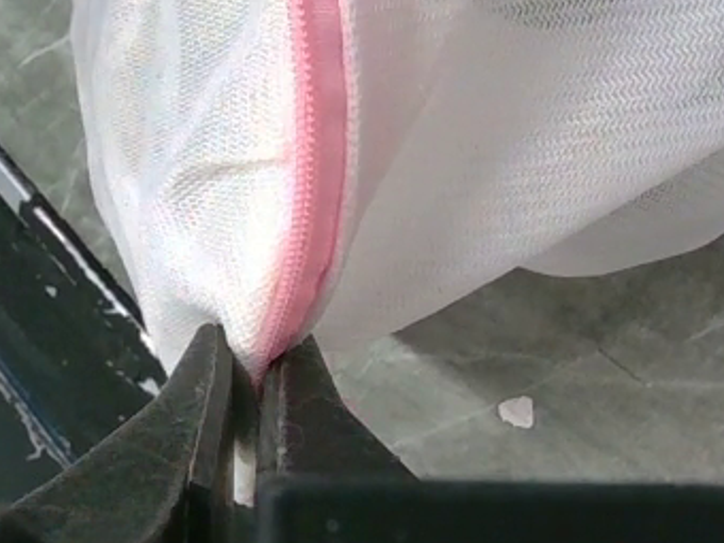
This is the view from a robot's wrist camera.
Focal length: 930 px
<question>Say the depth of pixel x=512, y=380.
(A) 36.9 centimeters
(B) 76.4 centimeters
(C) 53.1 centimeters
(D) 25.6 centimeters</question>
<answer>D</answer>
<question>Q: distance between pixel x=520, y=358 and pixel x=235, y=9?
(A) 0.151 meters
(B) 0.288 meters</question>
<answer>A</answer>
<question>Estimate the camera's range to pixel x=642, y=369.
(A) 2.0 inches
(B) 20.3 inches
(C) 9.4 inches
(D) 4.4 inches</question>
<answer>C</answer>
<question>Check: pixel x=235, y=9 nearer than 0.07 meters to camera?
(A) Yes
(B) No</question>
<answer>B</answer>
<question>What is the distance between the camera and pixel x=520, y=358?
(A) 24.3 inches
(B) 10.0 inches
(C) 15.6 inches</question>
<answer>B</answer>
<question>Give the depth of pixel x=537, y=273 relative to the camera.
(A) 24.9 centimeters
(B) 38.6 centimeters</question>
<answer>A</answer>
